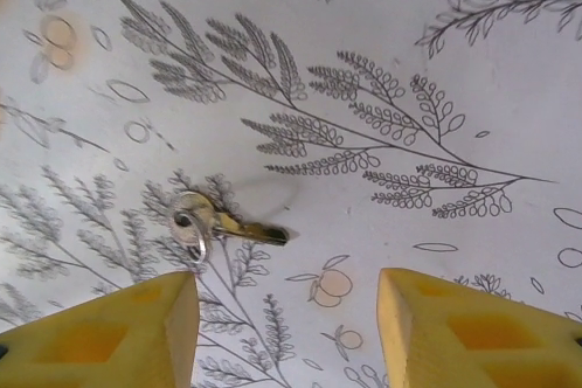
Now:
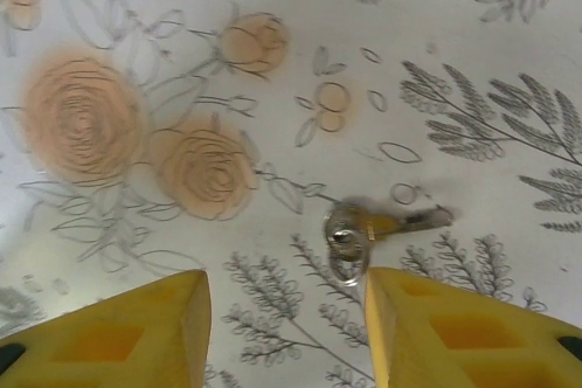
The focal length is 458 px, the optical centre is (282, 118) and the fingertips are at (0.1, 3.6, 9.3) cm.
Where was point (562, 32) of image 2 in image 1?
out of view
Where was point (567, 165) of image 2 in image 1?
[285, 110]
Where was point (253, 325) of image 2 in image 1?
[23, 246]
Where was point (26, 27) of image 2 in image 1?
out of view
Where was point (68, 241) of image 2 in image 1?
out of view
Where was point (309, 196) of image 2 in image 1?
[52, 131]
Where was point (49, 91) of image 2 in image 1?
out of view
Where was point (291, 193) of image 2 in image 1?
[36, 127]
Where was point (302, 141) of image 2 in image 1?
[37, 77]
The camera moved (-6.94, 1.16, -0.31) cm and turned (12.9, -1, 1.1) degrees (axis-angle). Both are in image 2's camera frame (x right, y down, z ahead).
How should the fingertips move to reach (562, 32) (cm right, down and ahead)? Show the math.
Same point in image 1: out of view, so can't triangulate
Estimated depth ≈ 11.2 cm
Right of the camera = (x - centre x) · depth / focal length = (562 - 282) · 11.2 / 458 = 6.8 cm
Down from the camera = (y - centre y) · depth / focal length = (32 - 118) · 11.2 / 458 = -2.1 cm
From the fingertips = (right, down, depth) - fingertips = (6.8, -2.1, 11.2) - (0.1, 3.6, 9.3) = (6.7, -5.7, 1.9) cm
Between the fingers? no
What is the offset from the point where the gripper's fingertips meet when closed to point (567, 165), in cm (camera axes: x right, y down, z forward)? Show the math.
Same point in image 1: (285, 110)
Lens distortion: small
Without the rotation = (285, 110) rotated by (-12.9, 1, -1.1) degrees = (294, 214)
Shift in x = 294 - 567 = -273 px
Pixels from centre = 294 - 282 = 12 px
Depth = (focal length · move right - pixels from centre · move ahead) / shift = (458 · (-6.94) - 12 · (-0.31)) / (-273) = (-3178.52 - (-3.72)) / (-273) = -3174.8 / (-273) = 11.6 cm
Right of the camera = (x - centre x) · depth / focal length = (567 - 282) · 11.6 / 458 = 7.2 cm
Down from the camera = (y - centre y) · depth / focal length = (165 - 118) · 11.6 / 458 = 1.2 cm
From the fingertips = (right, down, depth) - fingertips = (7.2, 1.2, 11.6) - (0.1, 3.6, 9.3) = (7.1, -2.4, 2.3) cm
Between the fingers? no
